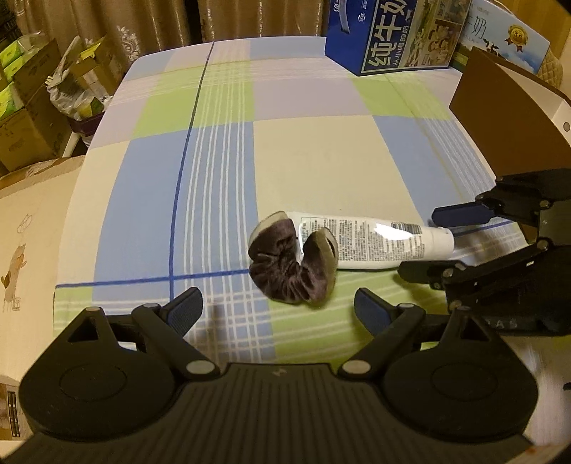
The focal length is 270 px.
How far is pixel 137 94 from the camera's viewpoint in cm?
31.8

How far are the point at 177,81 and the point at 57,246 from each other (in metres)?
0.501

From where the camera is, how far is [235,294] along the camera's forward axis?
187mm

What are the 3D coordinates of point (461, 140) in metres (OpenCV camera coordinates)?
(0.246, -0.118, 0.286)

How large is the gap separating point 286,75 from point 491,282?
0.351 metres

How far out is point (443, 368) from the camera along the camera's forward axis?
0.173ft

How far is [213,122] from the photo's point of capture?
28.0 centimetres

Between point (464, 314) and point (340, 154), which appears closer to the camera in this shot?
point (464, 314)

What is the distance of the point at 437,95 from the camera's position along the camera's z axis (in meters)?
0.342

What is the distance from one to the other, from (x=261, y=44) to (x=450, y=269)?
0.462 metres

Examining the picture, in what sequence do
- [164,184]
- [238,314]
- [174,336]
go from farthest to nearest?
[164,184] → [238,314] → [174,336]

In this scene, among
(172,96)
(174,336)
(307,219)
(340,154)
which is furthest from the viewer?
(172,96)

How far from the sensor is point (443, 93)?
13.73 inches

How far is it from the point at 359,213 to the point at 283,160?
88mm

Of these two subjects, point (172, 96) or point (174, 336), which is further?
point (172, 96)

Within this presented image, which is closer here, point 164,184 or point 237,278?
point 237,278

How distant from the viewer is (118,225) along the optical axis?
0.211 meters

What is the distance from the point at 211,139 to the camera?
0.265 metres

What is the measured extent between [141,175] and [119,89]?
22.6cm

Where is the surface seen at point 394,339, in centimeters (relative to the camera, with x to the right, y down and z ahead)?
(3.6, 3.4, 7.2)

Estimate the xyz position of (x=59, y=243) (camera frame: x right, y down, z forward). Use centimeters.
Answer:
(-53.8, 3.9, 49.6)

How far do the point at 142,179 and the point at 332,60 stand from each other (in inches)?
13.60

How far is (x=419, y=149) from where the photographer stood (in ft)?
0.884
